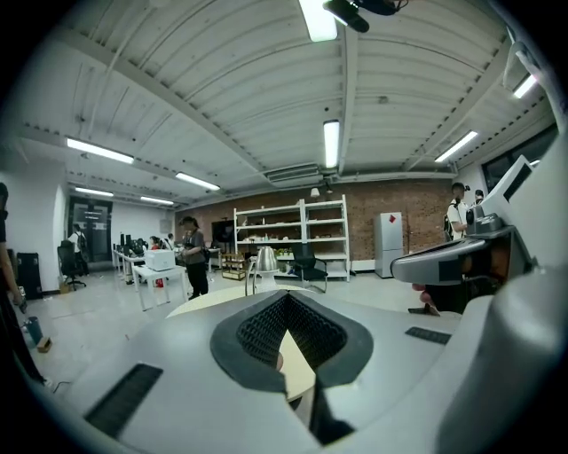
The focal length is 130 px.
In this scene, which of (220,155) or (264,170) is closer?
(220,155)

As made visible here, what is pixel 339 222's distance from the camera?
3.010 metres

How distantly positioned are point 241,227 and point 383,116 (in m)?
3.806

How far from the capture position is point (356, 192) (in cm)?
330.8

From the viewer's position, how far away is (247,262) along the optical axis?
11.716ft

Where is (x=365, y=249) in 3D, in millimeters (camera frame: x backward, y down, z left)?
(-3191, 634, -2091)

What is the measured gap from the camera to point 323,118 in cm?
162.6

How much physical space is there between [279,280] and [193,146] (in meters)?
3.388

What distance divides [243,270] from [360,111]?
4.202 metres

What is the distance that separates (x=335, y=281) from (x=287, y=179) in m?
2.704

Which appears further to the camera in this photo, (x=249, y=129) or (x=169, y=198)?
(x=169, y=198)

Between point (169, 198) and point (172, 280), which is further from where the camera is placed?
point (169, 198)

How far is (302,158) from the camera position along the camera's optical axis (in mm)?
2802

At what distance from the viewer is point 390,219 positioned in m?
2.548

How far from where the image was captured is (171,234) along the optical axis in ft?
13.384

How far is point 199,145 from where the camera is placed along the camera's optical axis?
195.7cm

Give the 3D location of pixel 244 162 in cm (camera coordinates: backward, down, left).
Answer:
(-250.0, -127.4, 82.8)
